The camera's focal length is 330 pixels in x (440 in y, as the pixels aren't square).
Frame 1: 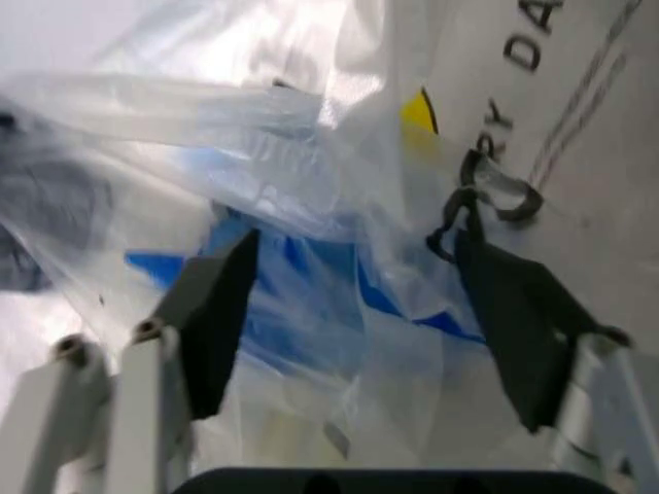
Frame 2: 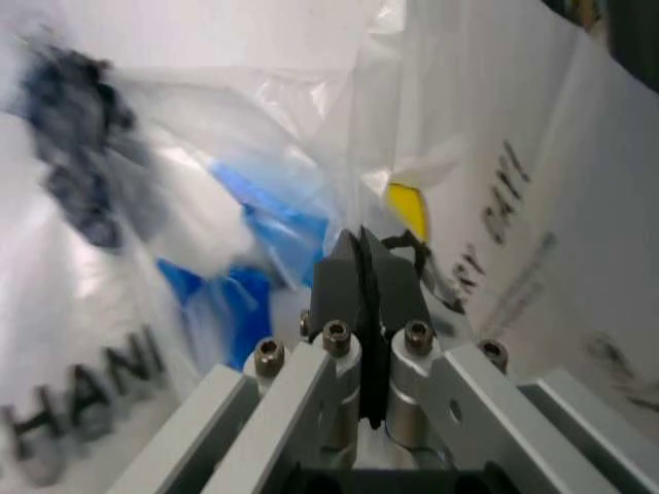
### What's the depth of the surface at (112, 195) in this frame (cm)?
approx. 24.2 cm

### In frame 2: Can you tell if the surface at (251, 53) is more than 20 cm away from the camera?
yes

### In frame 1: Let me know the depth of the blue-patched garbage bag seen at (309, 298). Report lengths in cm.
approx. 19.1 cm

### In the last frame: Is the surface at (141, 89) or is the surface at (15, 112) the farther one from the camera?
the surface at (141, 89)

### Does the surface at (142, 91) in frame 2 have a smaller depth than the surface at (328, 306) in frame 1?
no

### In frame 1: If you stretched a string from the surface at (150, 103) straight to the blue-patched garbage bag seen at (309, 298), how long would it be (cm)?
approx. 11.9 cm

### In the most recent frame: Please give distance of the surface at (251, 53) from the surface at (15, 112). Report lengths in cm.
approx. 19.1 cm

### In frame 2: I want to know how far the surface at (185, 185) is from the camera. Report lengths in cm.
approx. 26.7 cm

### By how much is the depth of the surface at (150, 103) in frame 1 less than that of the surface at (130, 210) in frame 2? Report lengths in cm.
6.4 cm

